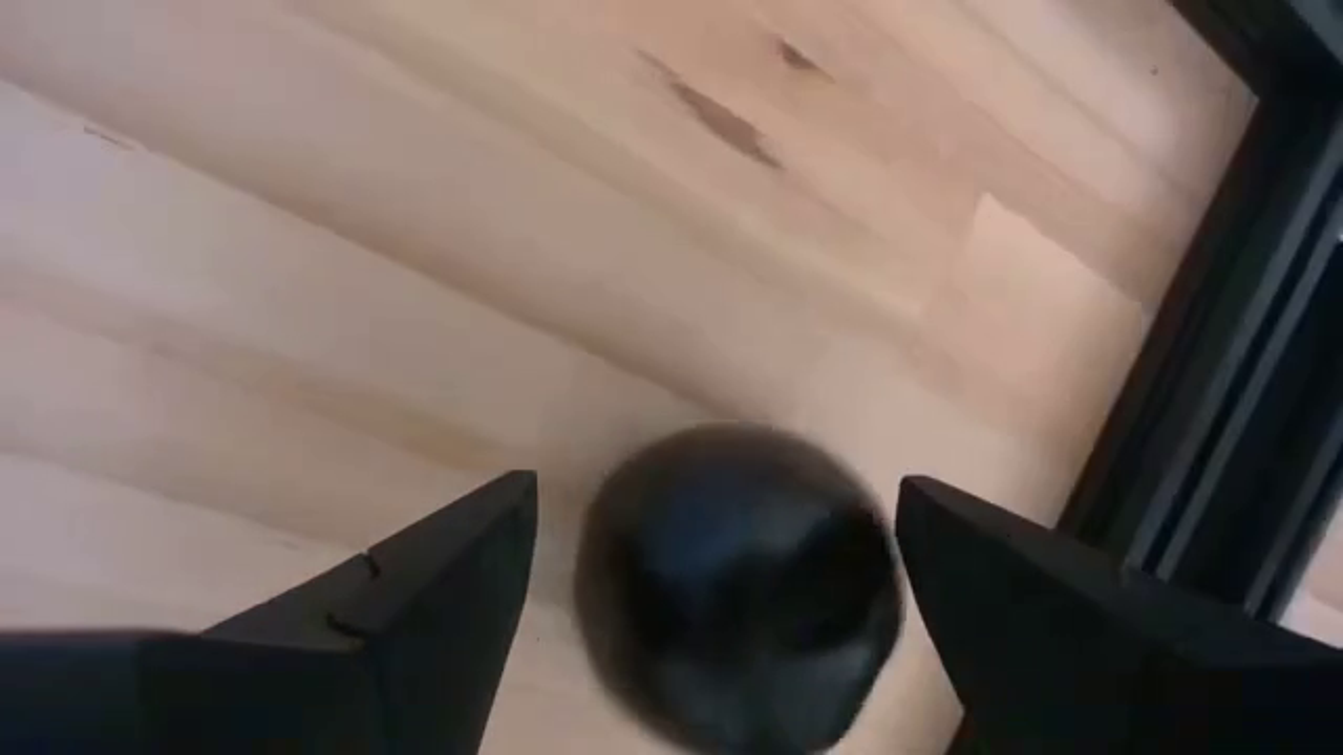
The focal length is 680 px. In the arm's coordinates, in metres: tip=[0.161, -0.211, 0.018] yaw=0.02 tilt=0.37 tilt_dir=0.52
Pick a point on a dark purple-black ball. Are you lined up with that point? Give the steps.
Dark purple-black ball: at (733, 588)
Spot straight below the gripper: (731, 498)
Offset right in the picture ≈ -0.002 m
Offset up in the picture ≈ -0.012 m
Picture right, in the arm's axes = (cos(yaw), sin(yaw)) = (cos(0.02), sin(0.02)) = (1.000, 0.020)
Picture up, in the arm's axes = (-sin(yaw), cos(yaw)) = (-0.020, 1.000)
Move = offset right × picture right + offset up × picture up = -0.002 × (1.000, 0.020) + (-0.012) × (-0.020, 1.000) = (-0.002, -0.012) m
Target = tip + move = (0.161, -0.211) + (-0.002, -0.012) = (0.159, -0.223) m
Distance to move = √((-0.002)² + (-0.012)²) = 0.012 m
Lined up (within 0.02 m)? 0.012 < 0.02, so yes
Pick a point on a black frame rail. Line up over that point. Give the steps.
Black frame rail: at (1239, 359)
Spot straight below the gripper: (731, 498)
Offset right in the picture ≈ 0.162 m
Offset up in the picture ≈ 0.011 m
Picture right, in the arm's axes = (cos(yaw), sin(yaw)) = (cos(0.02), sin(0.02)) = (1.000, 0.020)
Picture up, in the arm's axes = (-sin(yaw), cos(yaw)) = (-0.020, 1.000)
Move = offset right × picture right + offset up × picture up = 0.162 × (1.000, 0.020) + 0.011 × (-0.020, 1.000) = (0.162, 0.014) m
Target = tip + move = (0.161, -0.211) + (0.162, 0.014) = (0.323, -0.197) m
Distance to move = √(0.162² + 0.014²) = 0.163 m
Lined up before moving (within 0.02 m)? 0.163 ≥ 0.02, so no
